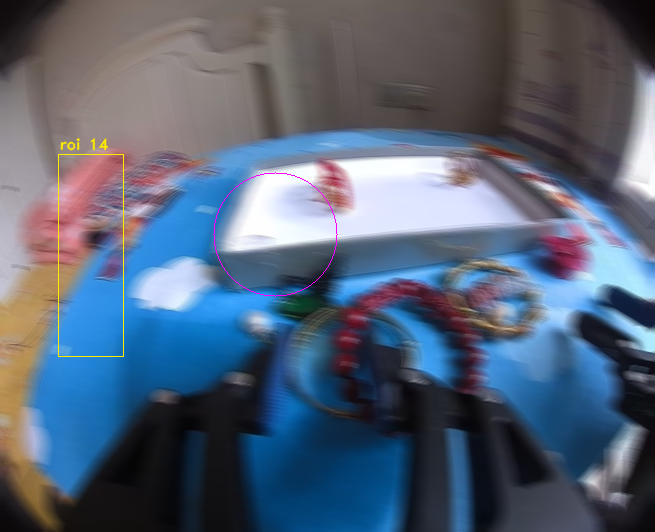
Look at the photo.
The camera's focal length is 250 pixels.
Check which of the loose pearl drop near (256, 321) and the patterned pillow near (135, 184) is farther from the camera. the patterned pillow
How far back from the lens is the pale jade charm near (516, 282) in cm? roughly 12.4 cm
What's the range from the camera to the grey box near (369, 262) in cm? roughly 15.4 cm
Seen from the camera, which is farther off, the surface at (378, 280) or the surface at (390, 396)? the surface at (378, 280)
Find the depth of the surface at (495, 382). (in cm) roughly 9.9 cm
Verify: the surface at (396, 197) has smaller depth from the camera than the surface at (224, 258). no
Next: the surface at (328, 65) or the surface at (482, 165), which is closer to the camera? the surface at (482, 165)
